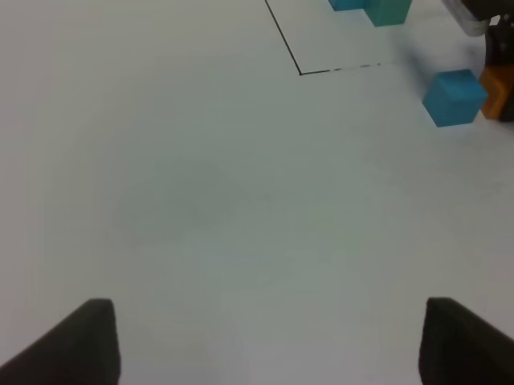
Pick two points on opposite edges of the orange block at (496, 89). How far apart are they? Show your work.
Real span ≈ 5.2 cm
Endpoints: (496, 66), (496, 119)
Span in the image = 119 − 66 = 53 px
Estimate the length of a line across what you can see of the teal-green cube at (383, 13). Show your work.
Real span ≈ 4.8 cm
Endpoints: (366, 13), (407, 13)
Span in the image = 407 − 366 = 41 px
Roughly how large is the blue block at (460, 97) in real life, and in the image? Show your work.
Real span ≈ 6.1 cm
Endpoints: (423, 102), (487, 94)
Span in the image = √((487 − 423)² + (102 − 94)²) = 64 px
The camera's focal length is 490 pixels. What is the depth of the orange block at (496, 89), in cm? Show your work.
Distance = focal length × real span ÷ span in the image = 490 × 5.2 ÷ 53 = 48.1 cm
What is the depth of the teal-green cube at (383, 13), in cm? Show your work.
Distance = focal length × real span ÷ span in the image = 490 × 4.8 ÷ 41 = 57.4 cm
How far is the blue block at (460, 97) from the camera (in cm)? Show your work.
Distance = focal length × real span ÷ span in the image = 490 × 6.1 ÷ 64 = 46.7 cm
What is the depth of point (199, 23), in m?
0.57
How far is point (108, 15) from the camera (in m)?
0.57
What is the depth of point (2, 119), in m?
0.45
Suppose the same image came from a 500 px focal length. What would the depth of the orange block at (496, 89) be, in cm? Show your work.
Distance = focal length × real span ÷ span in the image = 500 × 5.2 ÷ 53 = 49.1 cm
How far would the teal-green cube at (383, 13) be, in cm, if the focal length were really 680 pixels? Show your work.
Distance = focal length × real span ÷ span in the image = 680 × 4.8 ÷ 41 = 79.6 cm
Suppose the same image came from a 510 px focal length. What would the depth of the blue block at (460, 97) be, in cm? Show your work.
Distance = focal length × real span ÷ span in the image = 510 × 6.1 ÷ 64 = 48.6 cm
